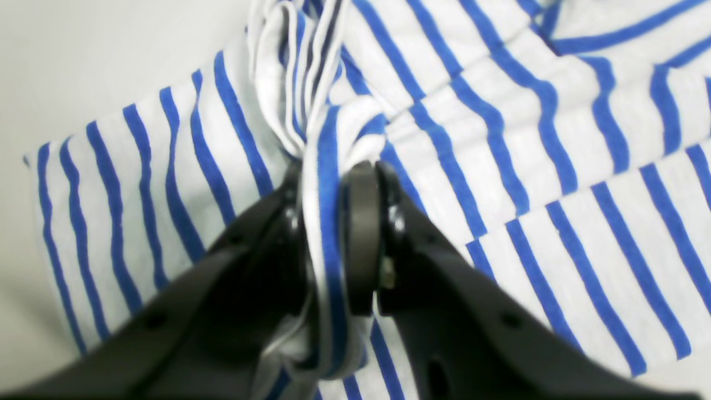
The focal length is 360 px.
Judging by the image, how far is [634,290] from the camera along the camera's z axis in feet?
0.521

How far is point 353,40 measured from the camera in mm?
160

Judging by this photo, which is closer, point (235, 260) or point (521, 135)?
point (235, 260)

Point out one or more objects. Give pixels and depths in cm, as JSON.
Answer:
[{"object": "T-shirt", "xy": [502, 115], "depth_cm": 16.1}]

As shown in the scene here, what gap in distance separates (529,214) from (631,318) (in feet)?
0.196

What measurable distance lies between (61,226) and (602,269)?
0.259m

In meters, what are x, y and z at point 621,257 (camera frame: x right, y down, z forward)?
(0.113, 0.024, 0.159)

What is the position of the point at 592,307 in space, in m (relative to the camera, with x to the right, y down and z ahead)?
(0.101, 0.046, 0.161)

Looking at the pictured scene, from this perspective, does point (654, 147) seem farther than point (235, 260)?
Yes

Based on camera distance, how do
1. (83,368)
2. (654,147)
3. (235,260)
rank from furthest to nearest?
(654,147) > (235,260) > (83,368)

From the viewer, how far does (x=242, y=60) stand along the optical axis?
6.25 inches

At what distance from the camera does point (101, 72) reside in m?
0.174

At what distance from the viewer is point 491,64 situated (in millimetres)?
162

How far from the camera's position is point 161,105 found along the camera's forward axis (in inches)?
6.59

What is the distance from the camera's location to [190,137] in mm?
164

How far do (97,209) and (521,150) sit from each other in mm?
204

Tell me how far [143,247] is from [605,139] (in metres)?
0.215

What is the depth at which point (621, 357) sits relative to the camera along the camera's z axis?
159 mm
